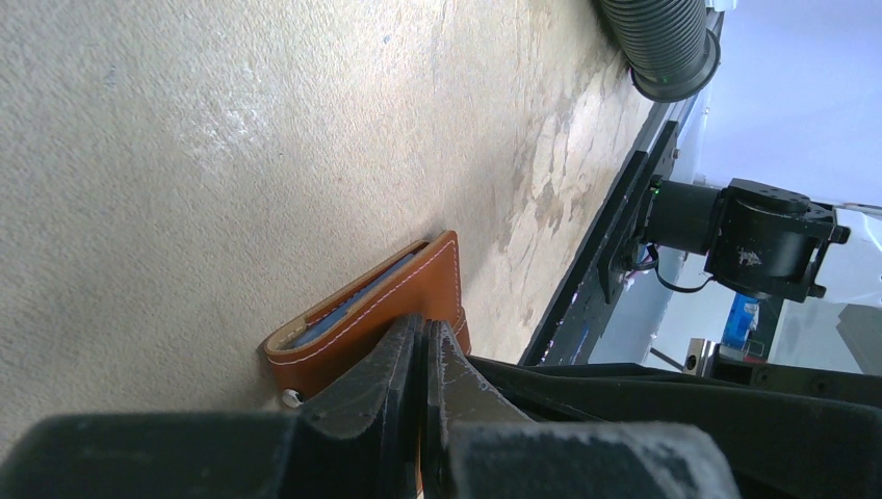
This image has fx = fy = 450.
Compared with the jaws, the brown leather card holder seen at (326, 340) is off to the left.
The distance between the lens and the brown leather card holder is 12.1 centimetres.
